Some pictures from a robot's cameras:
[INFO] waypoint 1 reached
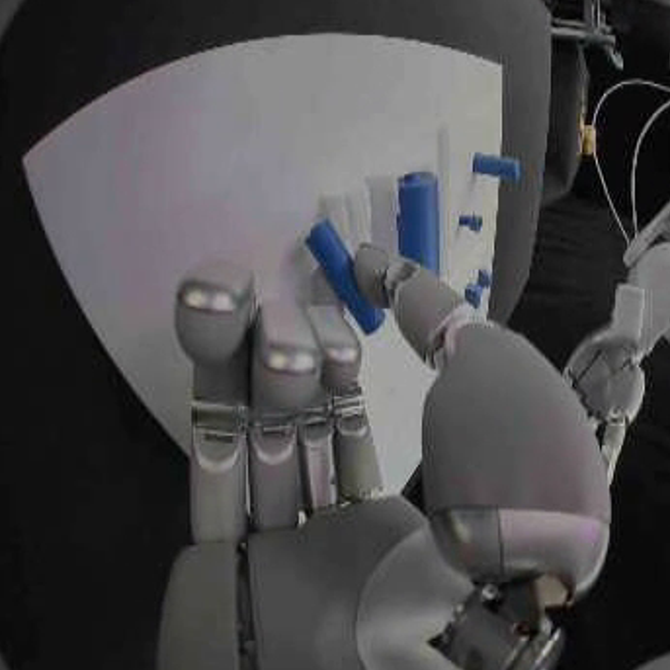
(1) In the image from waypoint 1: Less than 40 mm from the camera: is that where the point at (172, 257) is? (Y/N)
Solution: N
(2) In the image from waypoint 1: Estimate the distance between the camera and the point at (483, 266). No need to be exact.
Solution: 295 mm
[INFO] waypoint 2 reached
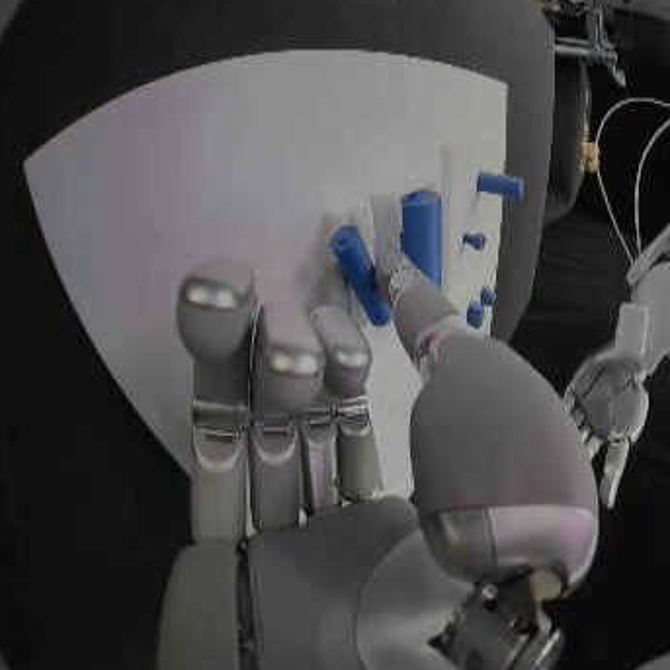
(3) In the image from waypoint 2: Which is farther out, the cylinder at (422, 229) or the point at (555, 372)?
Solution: the point at (555, 372)
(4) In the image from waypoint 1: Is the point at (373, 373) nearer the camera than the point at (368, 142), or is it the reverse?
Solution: the point at (368, 142)
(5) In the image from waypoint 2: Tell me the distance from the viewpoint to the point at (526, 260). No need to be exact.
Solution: 466 mm
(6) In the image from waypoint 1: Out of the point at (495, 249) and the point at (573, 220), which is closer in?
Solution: the point at (495, 249)
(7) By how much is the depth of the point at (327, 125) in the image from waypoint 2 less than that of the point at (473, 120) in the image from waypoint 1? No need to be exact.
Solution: 77 mm
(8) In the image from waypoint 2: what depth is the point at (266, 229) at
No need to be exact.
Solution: 109 mm
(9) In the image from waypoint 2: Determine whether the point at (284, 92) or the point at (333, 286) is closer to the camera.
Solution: the point at (284, 92)
